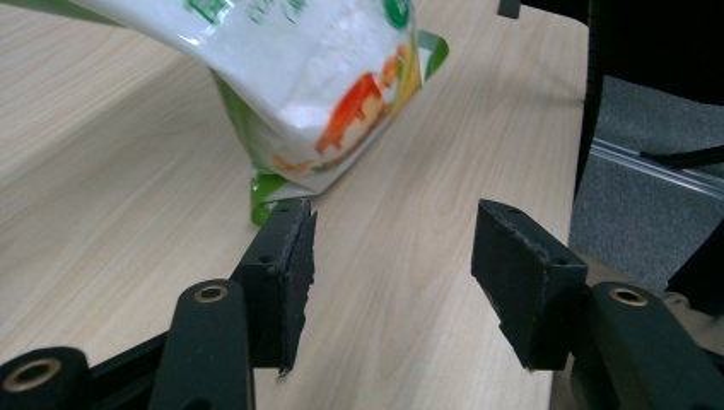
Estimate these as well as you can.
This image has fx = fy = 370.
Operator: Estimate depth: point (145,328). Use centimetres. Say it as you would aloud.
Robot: sixteen centimetres
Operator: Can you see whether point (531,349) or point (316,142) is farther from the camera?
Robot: point (316,142)
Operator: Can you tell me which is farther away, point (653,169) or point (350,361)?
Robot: point (653,169)
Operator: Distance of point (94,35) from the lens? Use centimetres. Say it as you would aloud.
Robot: twenty-nine centimetres
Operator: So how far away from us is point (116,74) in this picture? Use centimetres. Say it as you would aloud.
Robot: twenty-six centimetres
